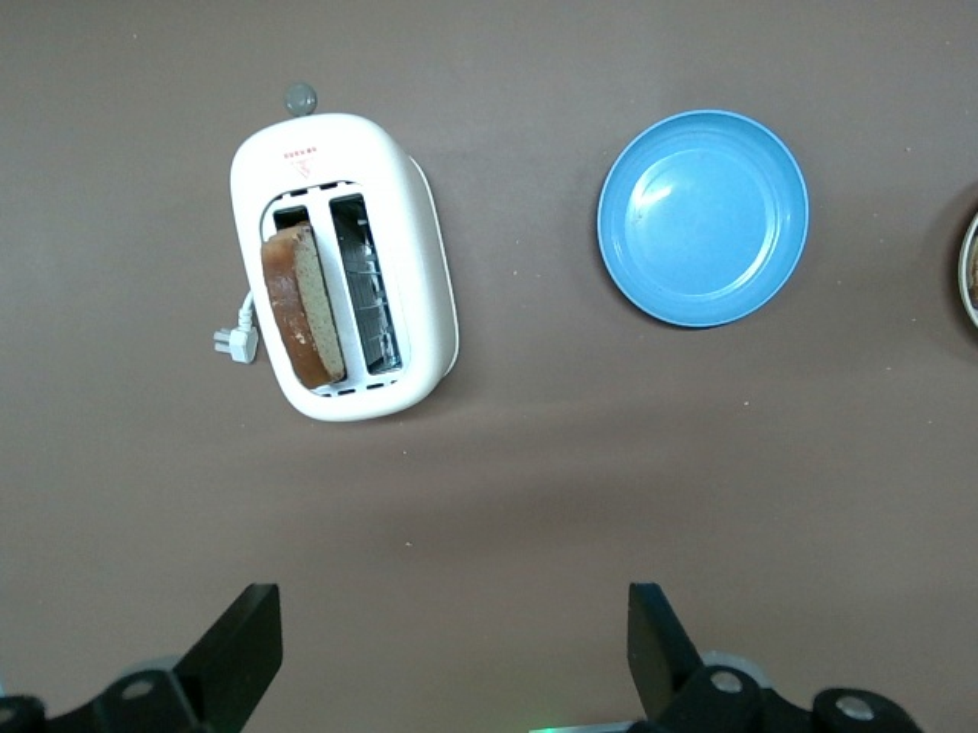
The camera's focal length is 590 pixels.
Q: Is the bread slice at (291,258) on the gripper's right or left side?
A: Left
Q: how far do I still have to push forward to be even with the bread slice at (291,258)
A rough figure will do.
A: 21 cm
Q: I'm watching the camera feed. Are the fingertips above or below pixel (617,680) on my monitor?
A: Above
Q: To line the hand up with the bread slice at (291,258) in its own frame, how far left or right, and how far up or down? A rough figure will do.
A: Left by 12 cm; up by 11 cm
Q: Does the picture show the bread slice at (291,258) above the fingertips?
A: Yes
